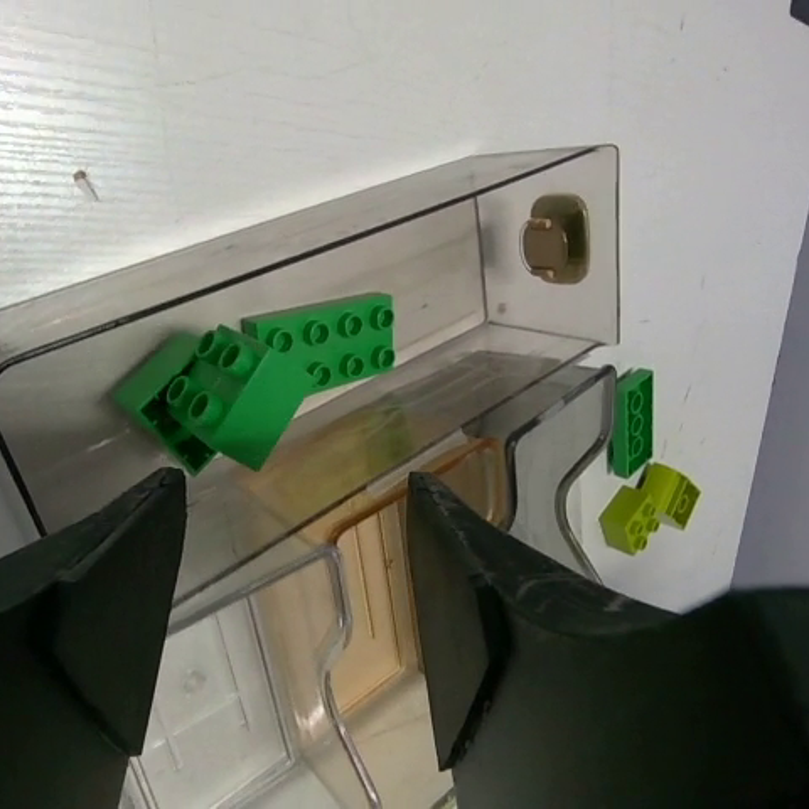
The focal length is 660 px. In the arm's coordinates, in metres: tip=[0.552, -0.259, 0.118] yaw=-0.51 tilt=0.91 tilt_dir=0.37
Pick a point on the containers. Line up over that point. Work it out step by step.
Containers: at (567, 219)
Going straight down, the gripper lands at: (200, 444)
Error right in the image ≈ 0.167 m
Error up in the image ≈ 0.065 m
Image right, in the arm's axes = (cos(yaw), sin(yaw)) = (cos(-0.51), sin(-0.51)) = (0.873, -0.488)
Image up, in the arm's axes = (-sin(yaw), cos(yaw)) = (0.488, 0.873)
Move = error right × image right + error up × image up = 0.167 × (0.873, -0.488) + 0.065 × (0.488, 0.873) = (0.178, -0.025) m
Goal = tip + move = (0.552, -0.259) + (0.178, -0.025) = (0.730, -0.284) m
Length of the move = √(0.178² + (-0.025)²) = 0.180 m
Already lined up (within 0.02 m)? 0.180 ≥ 0.02, so no
